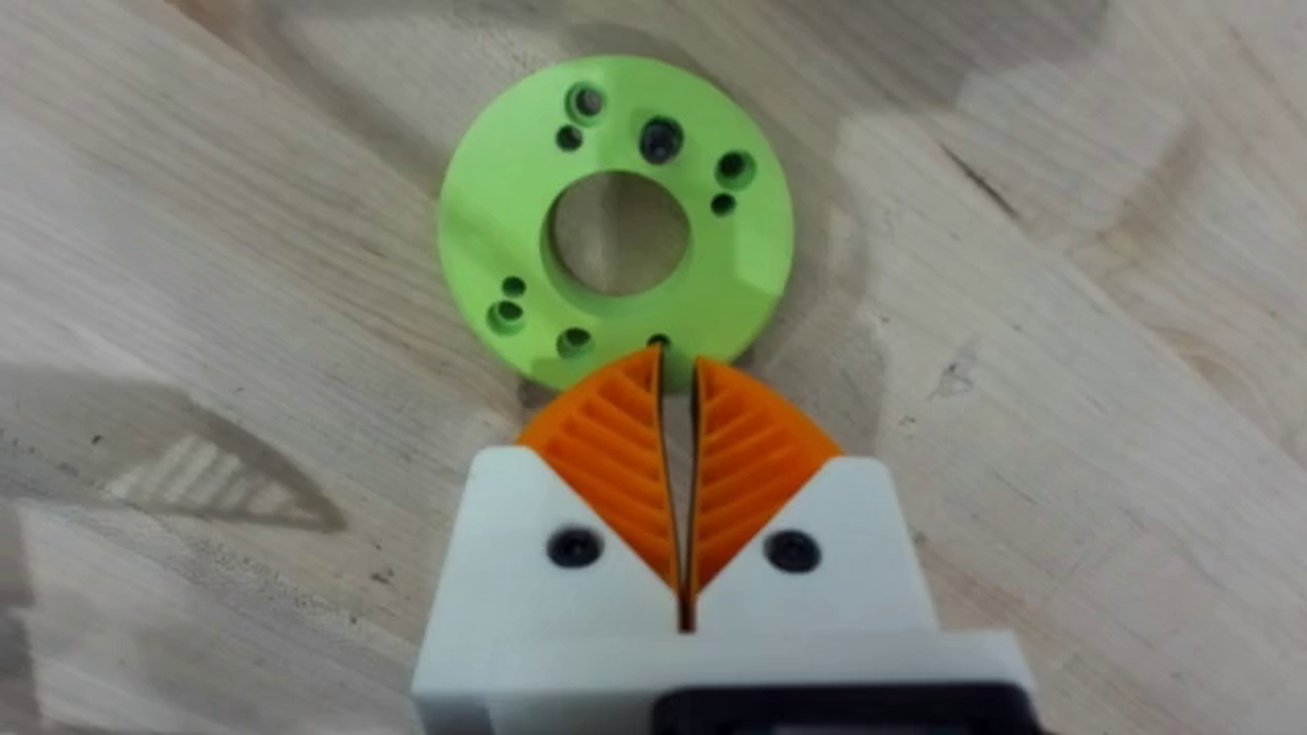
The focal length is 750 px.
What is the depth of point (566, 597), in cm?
11.8
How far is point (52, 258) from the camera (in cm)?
20.1
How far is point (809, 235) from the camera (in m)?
0.207
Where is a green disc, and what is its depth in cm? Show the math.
Pixel: (609, 113)
Endpoints: (440, 223), (791, 223)
Span in pixels = 791 − 440 = 351 px
Physical span ≈ 8.6 cm
Distance = focal length × physical span ÷ span in pixels = 750 × 8.6 ÷ 351 = 18.4 cm
